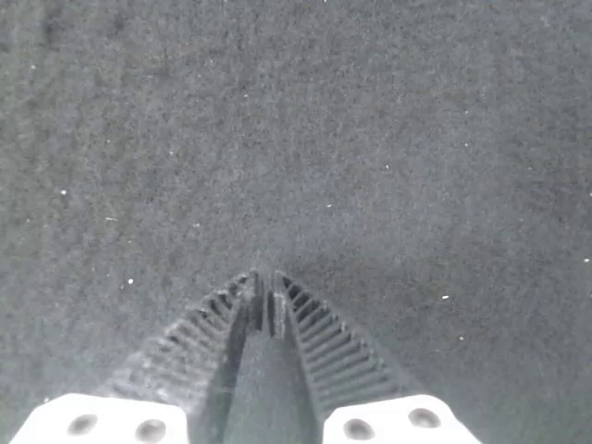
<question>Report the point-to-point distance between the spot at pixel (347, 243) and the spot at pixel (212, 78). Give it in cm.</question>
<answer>8.0 centimeters</answer>
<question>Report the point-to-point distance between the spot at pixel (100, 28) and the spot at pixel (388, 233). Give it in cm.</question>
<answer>12.8 centimeters</answer>
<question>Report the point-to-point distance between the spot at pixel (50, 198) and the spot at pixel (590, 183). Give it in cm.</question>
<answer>19.4 centimeters</answer>
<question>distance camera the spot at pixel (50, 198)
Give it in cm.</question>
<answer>14.4 centimeters</answer>
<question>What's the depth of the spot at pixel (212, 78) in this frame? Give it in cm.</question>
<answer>15.9 centimeters</answer>
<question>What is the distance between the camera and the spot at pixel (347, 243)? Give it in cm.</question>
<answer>14.4 centimeters</answer>
